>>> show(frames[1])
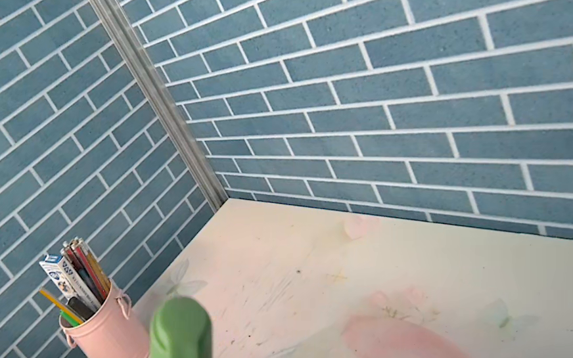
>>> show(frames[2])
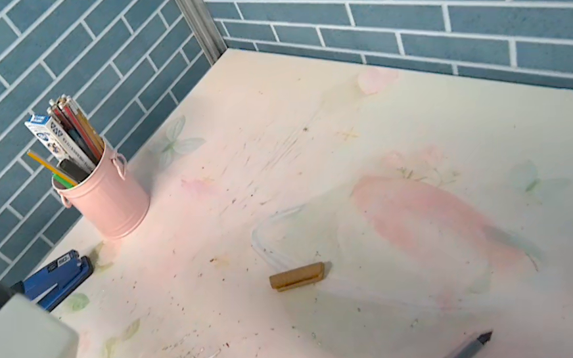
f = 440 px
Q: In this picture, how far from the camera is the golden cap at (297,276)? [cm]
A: 48.7cm.
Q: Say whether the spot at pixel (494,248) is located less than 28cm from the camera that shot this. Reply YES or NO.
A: NO.
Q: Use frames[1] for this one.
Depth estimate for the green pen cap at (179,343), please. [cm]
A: 8.5cm.
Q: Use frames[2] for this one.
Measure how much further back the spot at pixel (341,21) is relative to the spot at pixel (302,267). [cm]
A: 15.0cm.
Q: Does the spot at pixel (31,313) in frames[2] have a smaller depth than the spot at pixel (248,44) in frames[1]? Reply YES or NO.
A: YES.
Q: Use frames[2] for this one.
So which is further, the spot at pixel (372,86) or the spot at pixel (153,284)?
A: The spot at pixel (372,86).
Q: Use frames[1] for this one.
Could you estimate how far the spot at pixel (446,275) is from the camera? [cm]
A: 58.6cm.
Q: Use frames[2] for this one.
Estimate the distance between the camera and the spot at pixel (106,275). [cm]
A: 58.5cm.
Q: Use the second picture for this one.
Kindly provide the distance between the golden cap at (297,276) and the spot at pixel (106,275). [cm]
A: 27.5cm.
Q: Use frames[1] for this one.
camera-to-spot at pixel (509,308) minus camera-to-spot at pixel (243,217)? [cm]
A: -31.6cm.
